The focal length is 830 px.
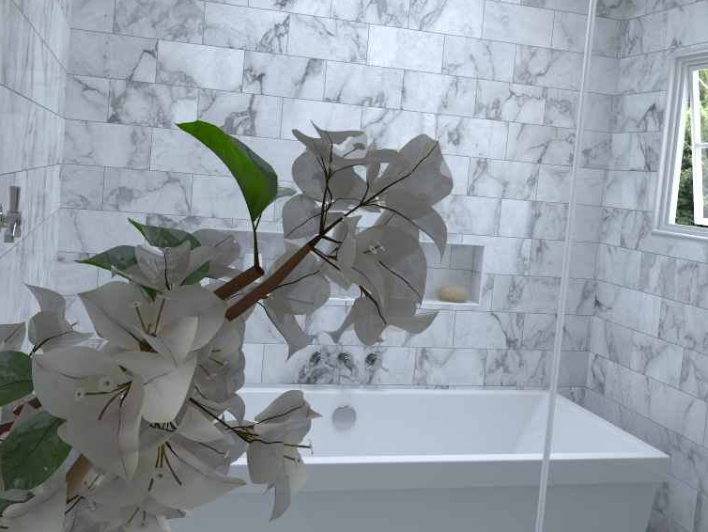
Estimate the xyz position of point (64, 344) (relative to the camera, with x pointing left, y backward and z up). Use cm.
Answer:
(19, -54, -5)

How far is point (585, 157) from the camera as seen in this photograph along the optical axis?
534 cm

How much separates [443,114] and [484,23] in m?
0.72

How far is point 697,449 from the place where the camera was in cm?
401

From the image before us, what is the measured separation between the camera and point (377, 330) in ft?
1.28

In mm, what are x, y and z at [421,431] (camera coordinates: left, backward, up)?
(-375, -4672, -921)

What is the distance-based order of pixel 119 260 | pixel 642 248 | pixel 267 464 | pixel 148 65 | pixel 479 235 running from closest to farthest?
pixel 267 464 < pixel 119 260 < pixel 642 248 < pixel 479 235 < pixel 148 65

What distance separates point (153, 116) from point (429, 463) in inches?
116

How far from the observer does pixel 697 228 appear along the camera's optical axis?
4.65 meters

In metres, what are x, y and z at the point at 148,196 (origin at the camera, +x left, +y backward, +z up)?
(1.31, -5.32, 0.44)

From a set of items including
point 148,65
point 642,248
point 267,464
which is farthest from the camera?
point 148,65

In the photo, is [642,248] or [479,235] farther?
[479,235]

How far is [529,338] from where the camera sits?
16.2 feet

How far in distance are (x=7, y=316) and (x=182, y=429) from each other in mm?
4104

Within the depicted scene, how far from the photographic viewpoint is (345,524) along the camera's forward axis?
153 inches

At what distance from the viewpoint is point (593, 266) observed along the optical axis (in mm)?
5092

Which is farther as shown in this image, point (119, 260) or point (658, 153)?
point (658, 153)

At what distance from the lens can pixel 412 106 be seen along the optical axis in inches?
216

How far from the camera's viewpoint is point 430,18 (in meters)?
5.62

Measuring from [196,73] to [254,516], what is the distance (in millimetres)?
2974

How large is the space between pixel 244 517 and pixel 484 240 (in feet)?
7.32

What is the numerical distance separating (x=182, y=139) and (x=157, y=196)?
0.42 metres

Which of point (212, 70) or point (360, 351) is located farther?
point (212, 70)
